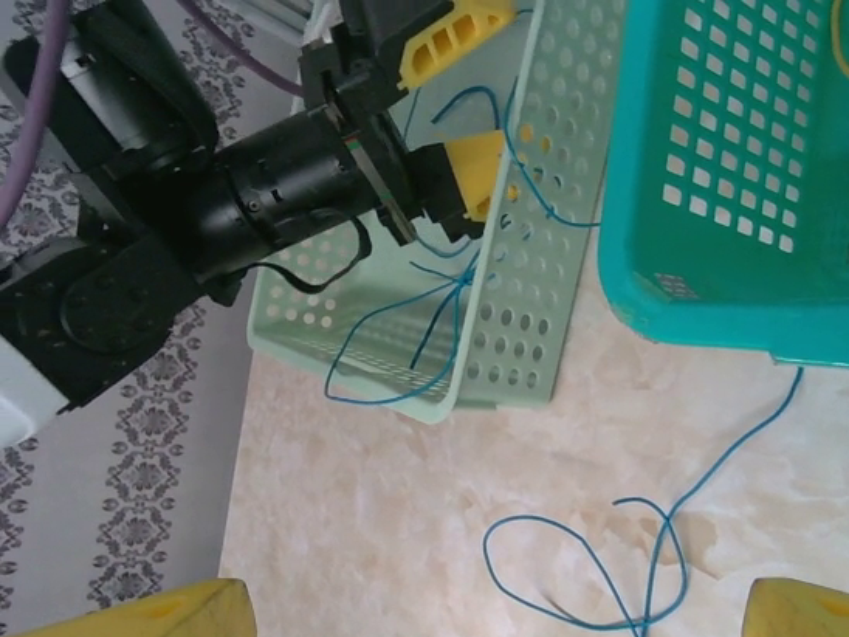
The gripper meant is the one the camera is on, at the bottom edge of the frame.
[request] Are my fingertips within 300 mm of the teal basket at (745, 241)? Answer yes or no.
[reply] Yes.
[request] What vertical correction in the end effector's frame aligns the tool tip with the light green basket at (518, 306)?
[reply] Move the gripper 2.8 cm down.
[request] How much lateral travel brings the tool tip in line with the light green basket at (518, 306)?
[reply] Close to 1.1 cm right.
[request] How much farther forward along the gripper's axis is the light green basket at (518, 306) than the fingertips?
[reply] Estimated 22.4 cm.
